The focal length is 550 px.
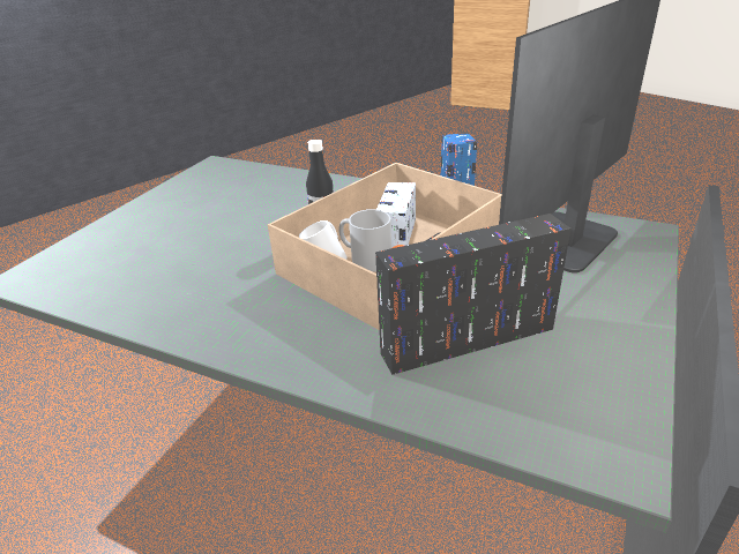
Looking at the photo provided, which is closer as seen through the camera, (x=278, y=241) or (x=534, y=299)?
(x=534, y=299)

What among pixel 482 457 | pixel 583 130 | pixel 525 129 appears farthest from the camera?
pixel 583 130

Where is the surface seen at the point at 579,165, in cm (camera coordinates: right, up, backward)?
(41.8, 22.2, -110.4)

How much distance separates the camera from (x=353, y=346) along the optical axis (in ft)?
3.205

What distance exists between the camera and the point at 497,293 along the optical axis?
2.935ft

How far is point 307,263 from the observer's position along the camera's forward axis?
1079 millimetres

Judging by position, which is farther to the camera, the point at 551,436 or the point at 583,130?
the point at 583,130

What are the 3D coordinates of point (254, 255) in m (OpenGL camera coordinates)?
(-0.260, 0.048, -1.252)

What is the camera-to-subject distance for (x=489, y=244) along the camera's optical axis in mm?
844

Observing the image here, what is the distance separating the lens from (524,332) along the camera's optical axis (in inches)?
38.09

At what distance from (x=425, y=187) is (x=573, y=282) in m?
0.412

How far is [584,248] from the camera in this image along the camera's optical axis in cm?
119.0

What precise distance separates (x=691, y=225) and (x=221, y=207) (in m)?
2.076

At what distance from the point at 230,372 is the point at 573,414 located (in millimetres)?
554

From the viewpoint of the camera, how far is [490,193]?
47.05 inches

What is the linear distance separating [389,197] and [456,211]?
166 mm

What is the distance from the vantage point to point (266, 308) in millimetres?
1083

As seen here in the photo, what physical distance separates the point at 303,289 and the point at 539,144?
1.739 ft

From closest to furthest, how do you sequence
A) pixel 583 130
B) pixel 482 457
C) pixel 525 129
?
pixel 482 457, pixel 525 129, pixel 583 130

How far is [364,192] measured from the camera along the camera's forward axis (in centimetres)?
129.8

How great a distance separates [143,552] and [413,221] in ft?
3.339

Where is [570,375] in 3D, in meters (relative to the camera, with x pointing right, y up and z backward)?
(0.325, -0.159, -0.893)

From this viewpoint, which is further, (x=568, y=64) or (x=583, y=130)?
(x=583, y=130)
